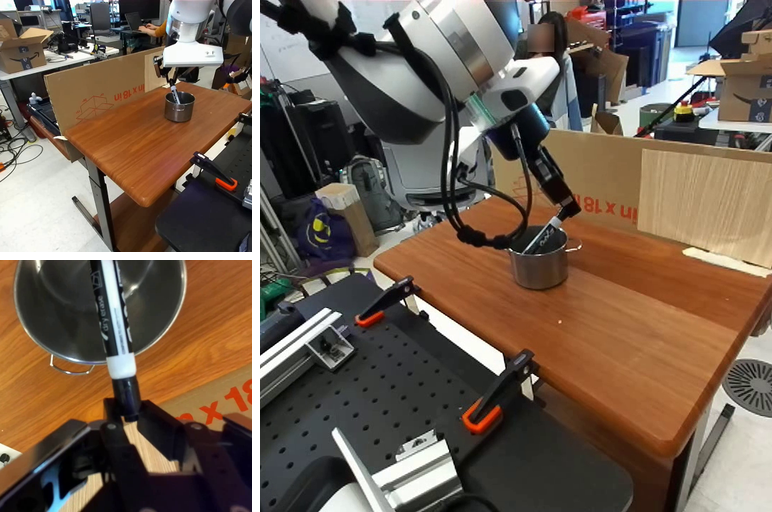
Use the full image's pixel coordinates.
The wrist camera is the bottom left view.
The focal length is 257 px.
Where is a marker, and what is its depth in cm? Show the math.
Location: (113, 319)
Edges: (104, 342), (131, 337)
Size in pixels = √((131 − 104)² + (342 − 337)²) = 27 px
True size ≈ 1.6 cm
Depth = focal length × true size ÷ size in pixels = 257 × 1.6 ÷ 27 = 15.2 cm
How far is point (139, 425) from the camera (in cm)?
16.9
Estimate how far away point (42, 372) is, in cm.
28.8
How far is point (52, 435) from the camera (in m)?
0.118
